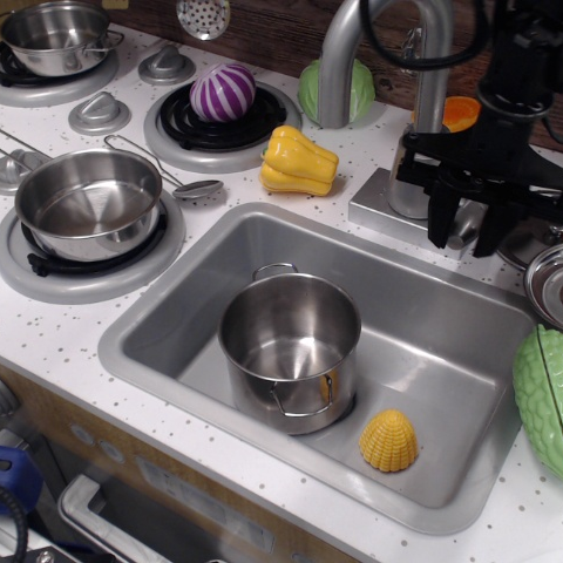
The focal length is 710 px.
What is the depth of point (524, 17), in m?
0.355
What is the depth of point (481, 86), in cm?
37.3
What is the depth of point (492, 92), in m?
0.367
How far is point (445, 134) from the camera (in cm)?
41.7
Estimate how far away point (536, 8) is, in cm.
29.0
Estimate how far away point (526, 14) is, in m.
0.368
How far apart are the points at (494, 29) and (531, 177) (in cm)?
8.7
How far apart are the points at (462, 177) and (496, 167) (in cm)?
3.0
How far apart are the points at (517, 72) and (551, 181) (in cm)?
7.5
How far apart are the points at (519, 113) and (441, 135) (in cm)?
6.3
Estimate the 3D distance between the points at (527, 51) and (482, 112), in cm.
3.9
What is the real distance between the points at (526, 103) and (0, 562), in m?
0.306
